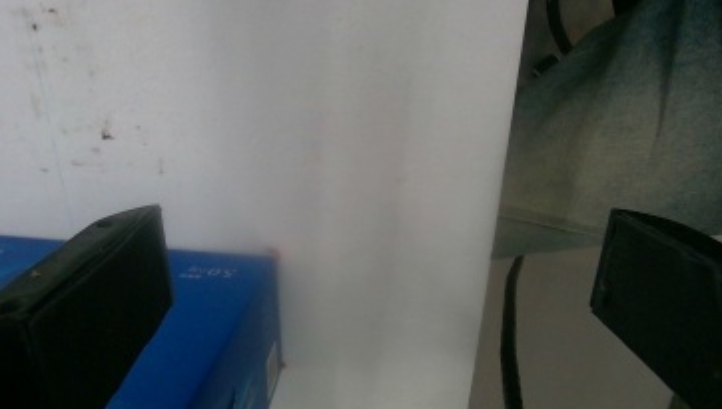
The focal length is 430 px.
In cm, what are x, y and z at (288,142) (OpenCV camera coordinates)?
(-4.6, -3.9, 27.0)

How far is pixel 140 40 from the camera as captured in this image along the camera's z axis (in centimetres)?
25.5

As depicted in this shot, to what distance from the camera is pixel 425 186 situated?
0.273 metres

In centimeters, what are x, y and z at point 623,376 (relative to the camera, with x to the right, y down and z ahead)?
(64.2, 42.1, 109.0)

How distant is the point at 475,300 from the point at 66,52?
1.014 feet

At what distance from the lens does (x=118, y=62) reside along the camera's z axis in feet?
0.854

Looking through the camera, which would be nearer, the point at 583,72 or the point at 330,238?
the point at 330,238

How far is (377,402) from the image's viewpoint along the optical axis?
0.335 m

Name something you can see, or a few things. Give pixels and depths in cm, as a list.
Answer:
- blue box [204, 364]: 19.7 cm

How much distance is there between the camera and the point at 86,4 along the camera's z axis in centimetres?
25.0

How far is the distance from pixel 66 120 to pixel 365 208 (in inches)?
8.12

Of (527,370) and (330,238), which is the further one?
(527,370)

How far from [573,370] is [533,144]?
3.066ft

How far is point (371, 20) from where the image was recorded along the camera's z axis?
9.57 inches

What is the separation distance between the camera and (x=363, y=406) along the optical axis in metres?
0.338

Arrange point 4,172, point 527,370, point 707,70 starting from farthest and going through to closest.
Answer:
1. point 527,370
2. point 707,70
3. point 4,172

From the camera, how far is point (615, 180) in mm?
358

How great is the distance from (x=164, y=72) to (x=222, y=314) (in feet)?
0.496
